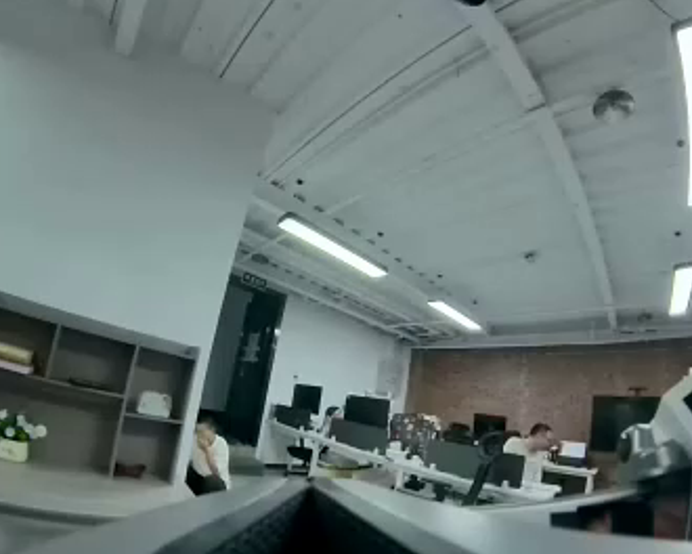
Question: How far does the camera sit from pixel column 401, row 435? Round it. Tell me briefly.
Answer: Depth: 2.6 meters.

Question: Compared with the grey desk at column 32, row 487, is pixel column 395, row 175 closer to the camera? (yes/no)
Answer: No

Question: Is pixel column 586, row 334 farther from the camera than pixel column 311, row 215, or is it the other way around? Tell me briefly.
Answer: Pixel column 586, row 334, I'd say.

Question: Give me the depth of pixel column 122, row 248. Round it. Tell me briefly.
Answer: Looks like 1.1 meters.

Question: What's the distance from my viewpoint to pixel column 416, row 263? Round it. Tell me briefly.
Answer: Approximately 3.6 meters.

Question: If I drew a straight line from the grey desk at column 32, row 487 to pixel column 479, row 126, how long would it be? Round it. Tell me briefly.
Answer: Around 2.6 meters, point to point.

